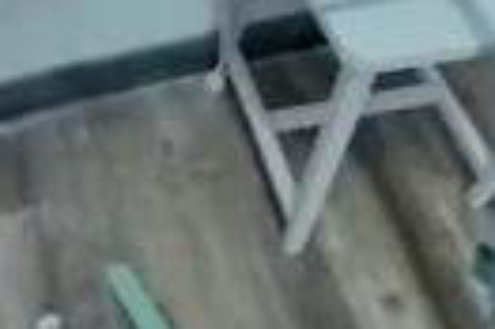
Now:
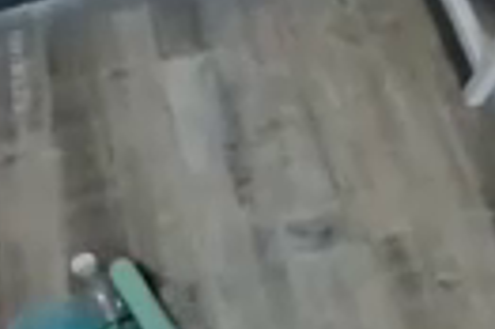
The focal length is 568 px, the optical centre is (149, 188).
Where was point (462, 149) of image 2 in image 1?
[279, 299]
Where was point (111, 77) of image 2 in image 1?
out of view
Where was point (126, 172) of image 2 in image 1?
out of view
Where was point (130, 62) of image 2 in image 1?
out of view
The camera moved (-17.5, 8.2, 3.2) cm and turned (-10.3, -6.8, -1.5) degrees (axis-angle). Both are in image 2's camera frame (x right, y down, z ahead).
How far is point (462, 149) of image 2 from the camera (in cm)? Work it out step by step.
Same point in image 1: (279, 299)
Lens distortion: too large to triangulate
Estimated depth ≈ 77.7 cm
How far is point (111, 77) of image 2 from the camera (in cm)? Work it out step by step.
Same point in image 1: out of view, so can't triangulate
Estimated depth ≈ 91.4 cm
